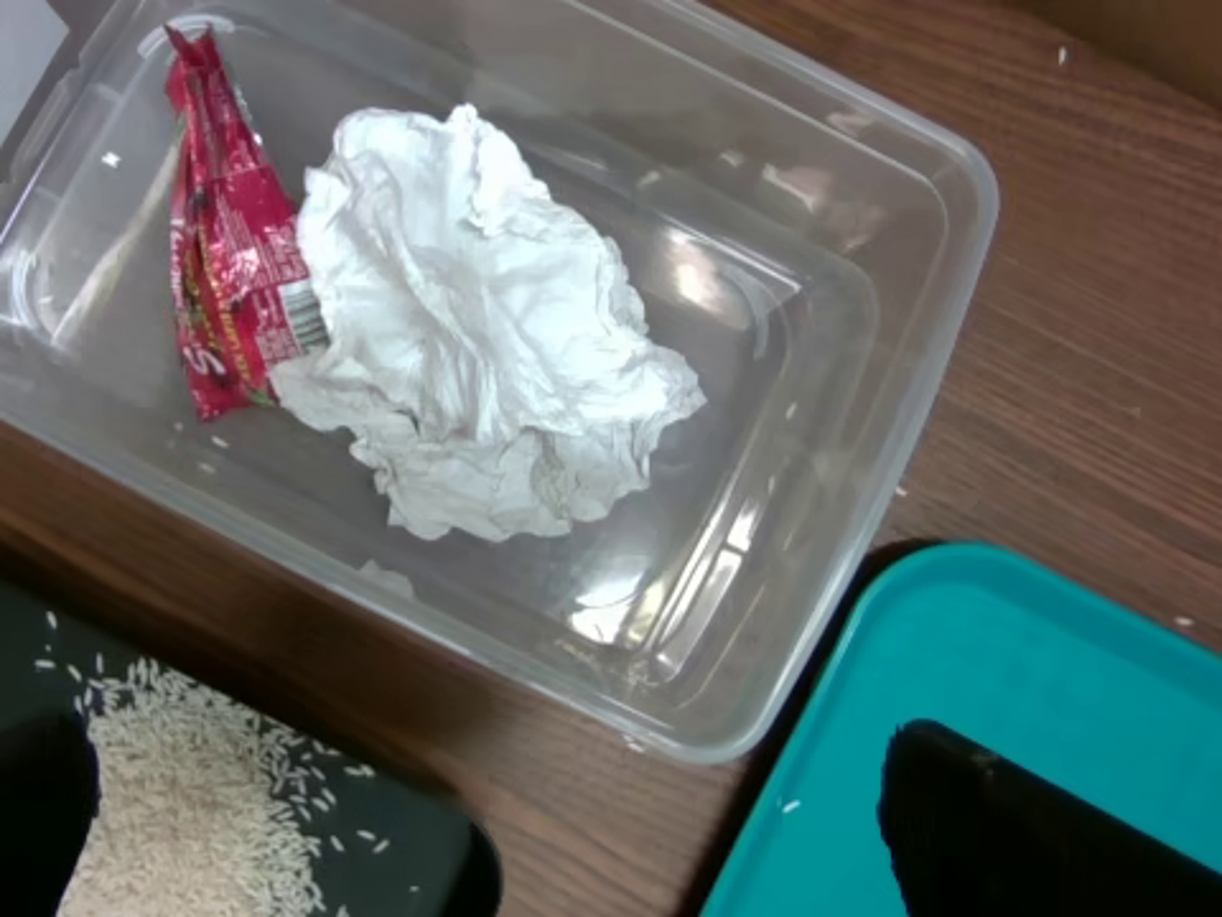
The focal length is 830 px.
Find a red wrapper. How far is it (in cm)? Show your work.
Position in the image: (248, 309)
Edges: (174, 227), (288, 200)
Size in the image = sqrt((288 - 174)^2 + (227 - 200)^2) = 117 px
Physical size: about 4.2 cm
Depth = focal length * physical size / size in the image = 830 * 4.2 / 117 = 29.8 cm
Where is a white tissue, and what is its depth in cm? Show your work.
Position in the image: (492, 373)
Edges: (308, 171), (612, 503)
Size in the image = sqrt((612 - 308)^2 + (503 - 171)^2) = 450 px
Physical size: about 16.3 cm
Depth = focal length * physical size / size in the image = 830 * 16.3 / 450 = 30.1 cm
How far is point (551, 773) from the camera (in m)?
0.310
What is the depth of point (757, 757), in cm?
31.1
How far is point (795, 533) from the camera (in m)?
0.307
